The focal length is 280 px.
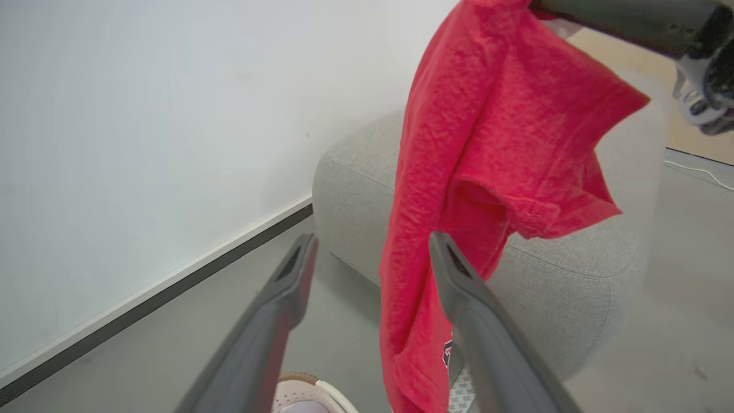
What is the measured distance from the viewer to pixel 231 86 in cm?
58.6

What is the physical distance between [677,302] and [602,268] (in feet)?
1.62

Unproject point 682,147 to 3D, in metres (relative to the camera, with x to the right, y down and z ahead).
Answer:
(0.965, -0.219, 0.810)

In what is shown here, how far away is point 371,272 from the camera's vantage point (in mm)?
519

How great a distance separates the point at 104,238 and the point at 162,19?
42.0cm

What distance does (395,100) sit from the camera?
0.99 m

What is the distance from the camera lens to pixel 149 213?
22.39 inches

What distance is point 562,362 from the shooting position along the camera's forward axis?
0.35m

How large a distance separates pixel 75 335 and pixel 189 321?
210mm

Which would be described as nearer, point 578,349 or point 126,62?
point 578,349

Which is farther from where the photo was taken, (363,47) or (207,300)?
(363,47)

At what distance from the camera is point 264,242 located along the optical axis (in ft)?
2.71

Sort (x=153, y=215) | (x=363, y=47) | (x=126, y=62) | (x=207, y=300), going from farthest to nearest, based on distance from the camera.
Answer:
(x=363, y=47), (x=207, y=300), (x=153, y=215), (x=126, y=62)

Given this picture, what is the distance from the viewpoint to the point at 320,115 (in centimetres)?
78.4

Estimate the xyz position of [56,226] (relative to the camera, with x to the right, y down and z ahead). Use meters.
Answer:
(-0.548, 0.014, 0.463)

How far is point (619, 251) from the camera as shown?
1.095ft

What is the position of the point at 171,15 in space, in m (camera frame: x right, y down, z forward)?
(-0.342, -0.353, 0.464)

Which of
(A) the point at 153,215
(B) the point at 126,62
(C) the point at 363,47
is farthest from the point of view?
(C) the point at 363,47

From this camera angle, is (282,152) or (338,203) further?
(282,152)

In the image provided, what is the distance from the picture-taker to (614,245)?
1.102 feet

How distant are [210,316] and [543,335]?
26.90 inches

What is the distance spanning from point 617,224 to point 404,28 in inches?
32.64

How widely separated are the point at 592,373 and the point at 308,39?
932mm
